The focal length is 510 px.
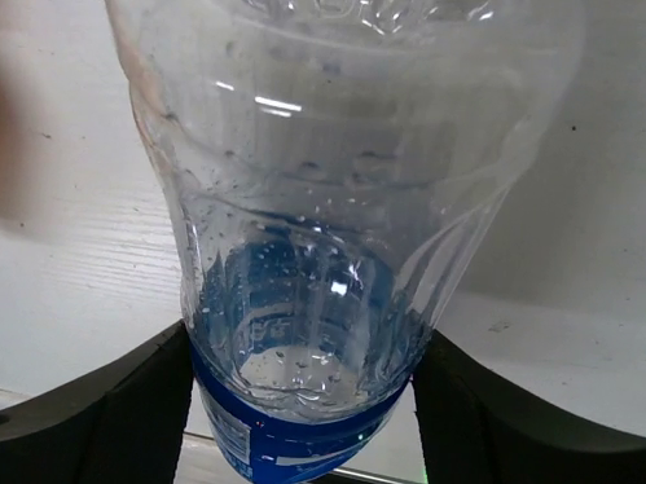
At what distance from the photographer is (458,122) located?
11.6 centimetres

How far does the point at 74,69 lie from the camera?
139 mm

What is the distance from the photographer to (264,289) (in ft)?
0.419

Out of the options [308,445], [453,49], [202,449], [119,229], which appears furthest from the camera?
[202,449]

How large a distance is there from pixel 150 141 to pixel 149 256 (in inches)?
2.44

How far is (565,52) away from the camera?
10.5 cm

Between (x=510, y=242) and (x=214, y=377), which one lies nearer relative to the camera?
(x=214, y=377)

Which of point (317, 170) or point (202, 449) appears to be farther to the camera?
point (202, 449)

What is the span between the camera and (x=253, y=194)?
0.133m

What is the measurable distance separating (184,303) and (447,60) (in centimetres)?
14.2

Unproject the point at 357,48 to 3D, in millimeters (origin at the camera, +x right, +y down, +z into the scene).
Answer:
(7, -40, 107)

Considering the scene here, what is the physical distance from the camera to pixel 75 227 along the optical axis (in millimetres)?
194

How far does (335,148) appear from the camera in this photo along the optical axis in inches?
4.77

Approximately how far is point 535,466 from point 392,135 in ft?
0.259

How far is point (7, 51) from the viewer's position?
0.140 meters

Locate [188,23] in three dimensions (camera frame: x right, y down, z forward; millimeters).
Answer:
(-30, -48, 114)

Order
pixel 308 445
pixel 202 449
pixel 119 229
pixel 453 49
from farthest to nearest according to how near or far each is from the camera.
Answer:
pixel 202 449 > pixel 119 229 > pixel 308 445 > pixel 453 49

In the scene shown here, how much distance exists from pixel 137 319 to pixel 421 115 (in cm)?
17.7

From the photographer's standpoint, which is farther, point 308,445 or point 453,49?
point 308,445

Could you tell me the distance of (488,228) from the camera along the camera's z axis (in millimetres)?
144

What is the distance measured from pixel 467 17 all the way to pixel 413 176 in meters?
0.036

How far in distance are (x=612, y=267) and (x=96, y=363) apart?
0.270 meters

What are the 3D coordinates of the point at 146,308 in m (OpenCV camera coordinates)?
(-0.080, 0.030, 0.228)
